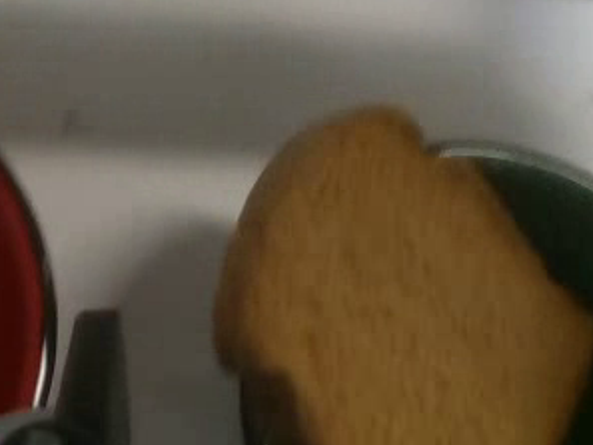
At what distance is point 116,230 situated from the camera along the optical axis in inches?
17.34

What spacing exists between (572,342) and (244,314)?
0.354 ft

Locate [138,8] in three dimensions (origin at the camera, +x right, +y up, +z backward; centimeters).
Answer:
(-6.1, 8.3, -46.0)

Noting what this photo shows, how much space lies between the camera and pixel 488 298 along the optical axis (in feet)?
1.25

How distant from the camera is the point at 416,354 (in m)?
0.36

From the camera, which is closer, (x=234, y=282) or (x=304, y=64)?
(x=234, y=282)

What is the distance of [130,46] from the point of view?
0.46 m

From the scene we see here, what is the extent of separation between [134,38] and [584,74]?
0.620 ft

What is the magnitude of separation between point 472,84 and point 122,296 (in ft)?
0.56

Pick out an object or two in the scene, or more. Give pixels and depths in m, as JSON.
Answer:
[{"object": "bread", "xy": [396, 316], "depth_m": 0.365}]

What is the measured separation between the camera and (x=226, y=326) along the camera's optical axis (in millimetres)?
359

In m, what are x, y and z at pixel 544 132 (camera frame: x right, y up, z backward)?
(0.100, 0.037, -0.504)

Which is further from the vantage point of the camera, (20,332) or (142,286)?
(142,286)

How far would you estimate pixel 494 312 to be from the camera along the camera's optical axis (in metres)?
0.38

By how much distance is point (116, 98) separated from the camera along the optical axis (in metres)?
0.45

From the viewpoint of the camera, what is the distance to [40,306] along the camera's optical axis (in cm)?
34.7

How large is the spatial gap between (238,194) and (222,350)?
0.355 feet

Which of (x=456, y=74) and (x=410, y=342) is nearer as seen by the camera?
(x=410, y=342)
